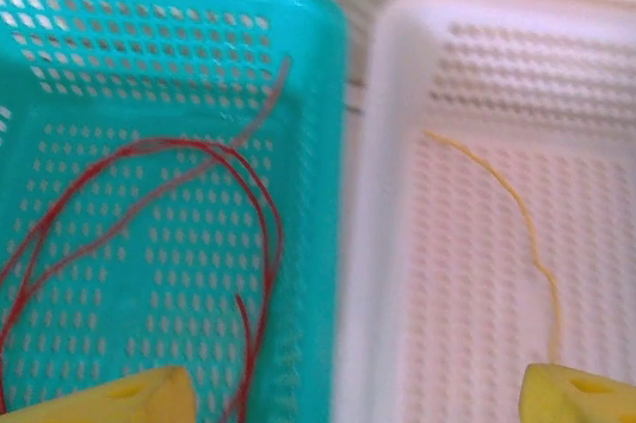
(1) Ignoring the half of the frame that the part of the white basket located at <587, 168> is missing from, which half remains to look at, left or right?
Solution: Right
(2) Sweeping your eyes across from the left edge, would the teal basket located at <147, 73> be seen before or after the midpoint?
Solution: Before
(3) With the gripper at the image centre, which of its sides is less likely to bump the teal basket located at <147, 73>, right or left?
Solution: Right
